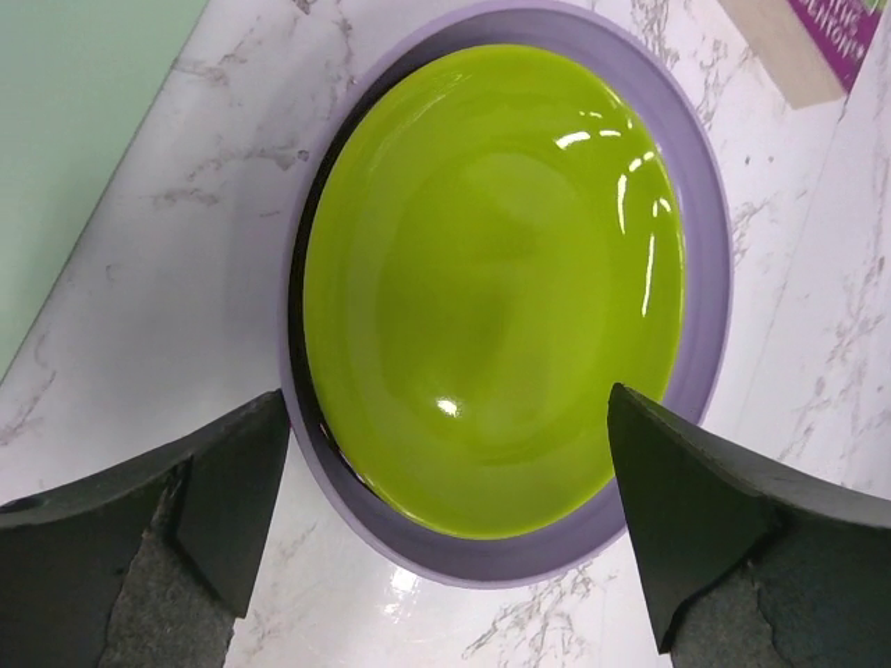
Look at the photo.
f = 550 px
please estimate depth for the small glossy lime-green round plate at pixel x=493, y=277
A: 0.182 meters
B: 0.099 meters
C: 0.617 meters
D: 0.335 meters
A
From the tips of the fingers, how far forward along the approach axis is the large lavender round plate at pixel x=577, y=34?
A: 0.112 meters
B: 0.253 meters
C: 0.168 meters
A
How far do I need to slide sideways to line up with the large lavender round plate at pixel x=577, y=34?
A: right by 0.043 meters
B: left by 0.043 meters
A
